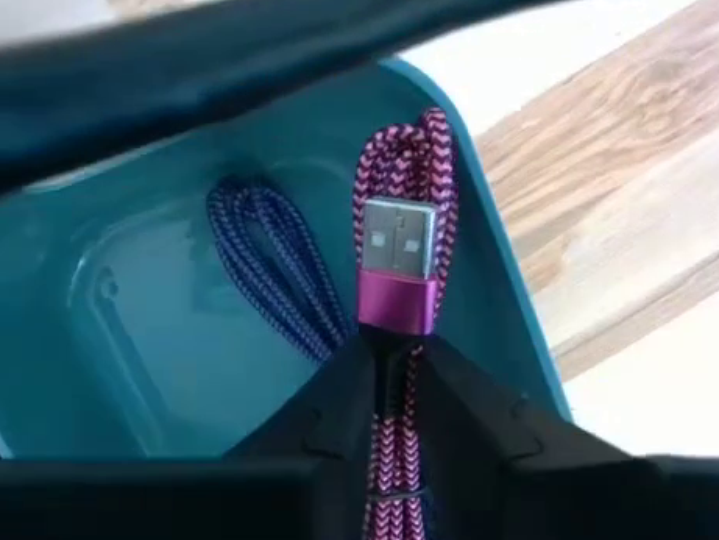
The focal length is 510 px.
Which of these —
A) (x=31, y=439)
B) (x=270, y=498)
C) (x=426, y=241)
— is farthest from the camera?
(x=31, y=439)

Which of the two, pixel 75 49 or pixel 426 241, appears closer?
pixel 426 241

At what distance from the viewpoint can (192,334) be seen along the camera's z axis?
0.611 feet

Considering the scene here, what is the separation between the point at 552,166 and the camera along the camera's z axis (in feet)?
0.624

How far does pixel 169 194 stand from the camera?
17.5 centimetres

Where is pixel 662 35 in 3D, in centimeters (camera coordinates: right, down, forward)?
(11.0, -8.6, 18.5)

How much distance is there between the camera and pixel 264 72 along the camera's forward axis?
164 mm

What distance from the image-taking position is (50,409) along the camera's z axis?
15.7 cm

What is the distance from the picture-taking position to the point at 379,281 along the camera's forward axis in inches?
3.91

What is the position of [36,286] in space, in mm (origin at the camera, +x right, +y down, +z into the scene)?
(-110, 6, 170)

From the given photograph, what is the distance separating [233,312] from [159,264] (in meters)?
0.031

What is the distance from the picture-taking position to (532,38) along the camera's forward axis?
18.1 cm

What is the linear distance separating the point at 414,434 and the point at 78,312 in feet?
0.445

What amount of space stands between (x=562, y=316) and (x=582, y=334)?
0.040 feet

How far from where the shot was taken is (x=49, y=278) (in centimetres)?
17.1

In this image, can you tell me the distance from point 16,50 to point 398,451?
17.2cm

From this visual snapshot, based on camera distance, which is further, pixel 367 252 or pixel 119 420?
pixel 119 420

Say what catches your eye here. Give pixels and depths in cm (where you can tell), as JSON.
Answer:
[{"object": "teal bin", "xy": [144, 375], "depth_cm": 18.7}, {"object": "magenta braided USB cable", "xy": [403, 220]}, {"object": "blue braided cable", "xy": [269, 275]}]
